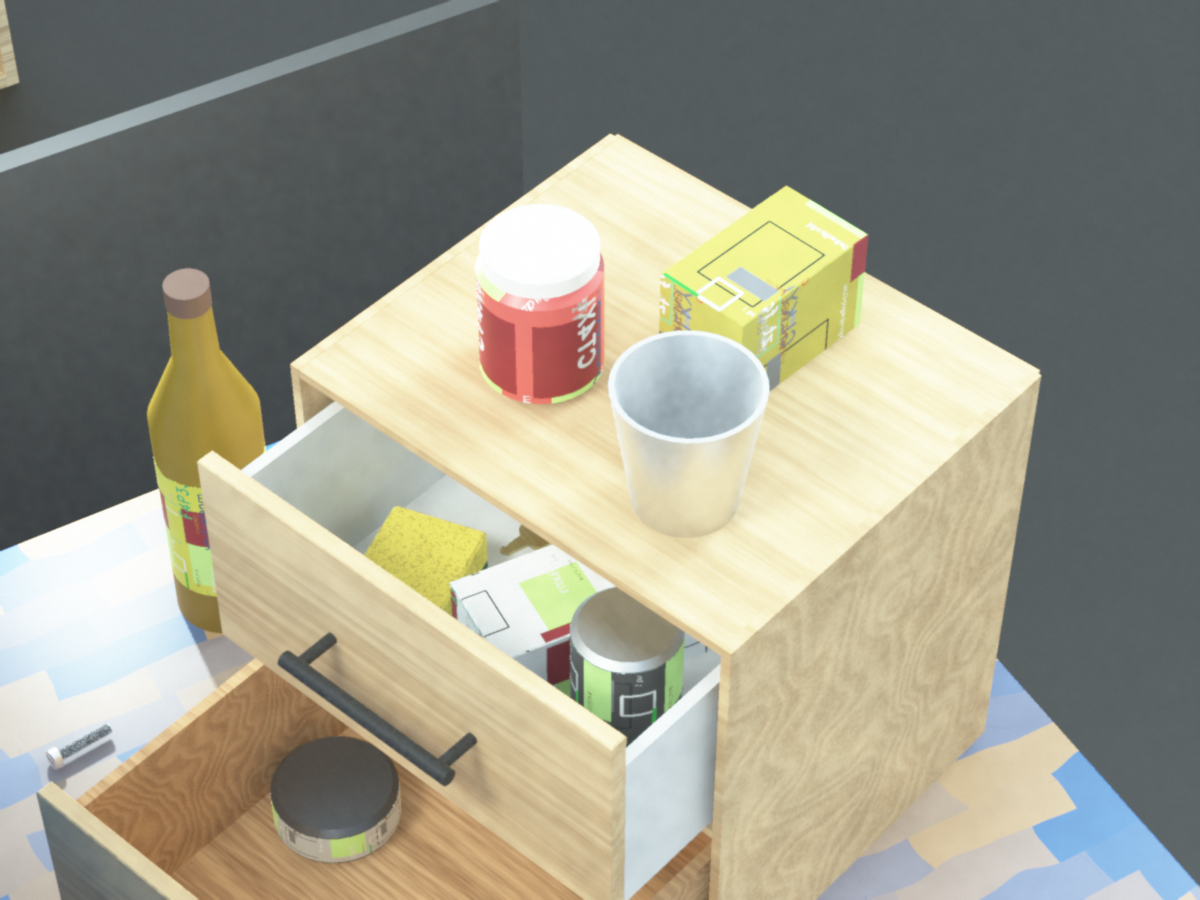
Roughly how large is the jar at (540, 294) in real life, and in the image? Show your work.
Real size ≈ 11.7 cm
Edge pixels: (540, 205), (540, 403)
Size in the image = 403 − 205 = 198 px
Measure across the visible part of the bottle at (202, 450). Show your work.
Real size ≈ 7.4 cm
Edge pixels: (154, 456), (264, 443)
Size in the image = √((264 − 154)² + (456 − 443)²) = 111 px
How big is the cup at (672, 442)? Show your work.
Real size ≈ 11.5 cm
Edge pixels: (650, 527), (703, 332)
Size in the image = √((703 − 650)² + (527 − 332)²) = 202 px
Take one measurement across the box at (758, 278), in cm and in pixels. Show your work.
Real size ≈ 9.6 cm
Edge pixels: (723, 230), (816, 355)
Size in the image = √((816 − 723)² + (355 − 230)²) = 156 px
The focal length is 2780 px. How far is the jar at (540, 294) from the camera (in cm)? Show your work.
Distance from the camera = focal length × real size / size in the image = 2780 × 11.7 / 198 = 164.3 cm
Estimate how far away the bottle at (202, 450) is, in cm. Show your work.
Distance from the camera = focal length × real size / size in the image = 2780 × 7.4 / 111 = 185.3 cm
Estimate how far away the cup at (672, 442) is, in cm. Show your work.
Distance from the camera = focal length × real size / size in the image = 2780 × 11.5 / 202 = 158.3 cm
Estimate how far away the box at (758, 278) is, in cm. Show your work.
Distance from the camera = focal length × real size / size in the image = 2780 × 9.6 / 156 = 171.1 cm
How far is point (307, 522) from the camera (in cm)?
160.5
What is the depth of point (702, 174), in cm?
358.4
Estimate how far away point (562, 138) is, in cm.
363.5
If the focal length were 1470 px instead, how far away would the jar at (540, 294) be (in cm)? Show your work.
Distance from the camera = focal length × real size / size in the image = 1470 × 11.7 / 198 = 86.9 cm
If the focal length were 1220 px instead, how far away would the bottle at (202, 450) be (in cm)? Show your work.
Distance from the camera = focal length × real size / size in the image = 1220 × 7.4 / 111 = 81.3 cm
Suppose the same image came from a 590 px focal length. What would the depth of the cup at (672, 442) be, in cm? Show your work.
Distance from the camera = focal length × real size / size in the image = 590 × 11.5 / 202 = 33.6 cm
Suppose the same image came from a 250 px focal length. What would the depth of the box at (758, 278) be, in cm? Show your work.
Distance from the camera = focal length × real size / size in the image = 250 × 9.6 / 156 = 15.4 cm
